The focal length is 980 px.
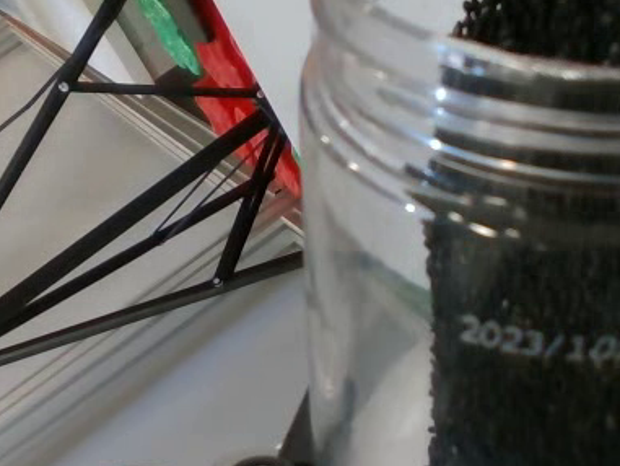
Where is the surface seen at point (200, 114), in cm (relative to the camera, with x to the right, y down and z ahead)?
(-17.1, -18.6, 154.5)

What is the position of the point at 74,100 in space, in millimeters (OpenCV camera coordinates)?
(-484, -273, 2016)

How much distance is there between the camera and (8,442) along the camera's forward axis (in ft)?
3.86

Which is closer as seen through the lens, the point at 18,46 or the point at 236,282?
the point at 236,282

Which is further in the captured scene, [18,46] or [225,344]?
[18,46]

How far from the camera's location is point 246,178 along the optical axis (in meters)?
1.31

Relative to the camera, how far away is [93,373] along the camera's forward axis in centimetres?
118.8

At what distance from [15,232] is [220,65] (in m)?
0.72

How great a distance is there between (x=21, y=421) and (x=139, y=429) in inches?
6.22

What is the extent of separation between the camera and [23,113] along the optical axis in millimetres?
2044

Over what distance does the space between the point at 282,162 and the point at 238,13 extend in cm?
40.1

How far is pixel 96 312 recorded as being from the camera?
1.26m

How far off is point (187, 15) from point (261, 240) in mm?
310

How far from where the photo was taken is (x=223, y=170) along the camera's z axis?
4.461 ft

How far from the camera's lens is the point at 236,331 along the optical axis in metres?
1.19

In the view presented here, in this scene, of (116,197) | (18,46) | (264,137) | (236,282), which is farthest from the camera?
(18,46)

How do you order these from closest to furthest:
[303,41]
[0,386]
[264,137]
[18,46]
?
[303,41], [264,137], [0,386], [18,46]

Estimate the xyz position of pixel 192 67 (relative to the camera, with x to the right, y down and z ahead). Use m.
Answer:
(-0.146, -0.207, 1.229)

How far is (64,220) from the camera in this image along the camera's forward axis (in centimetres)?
163.6

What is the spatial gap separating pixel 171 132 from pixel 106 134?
1.025ft

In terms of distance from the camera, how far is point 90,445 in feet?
3.76

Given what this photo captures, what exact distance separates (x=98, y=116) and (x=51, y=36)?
18.1 cm

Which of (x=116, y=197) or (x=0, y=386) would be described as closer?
(x=0, y=386)
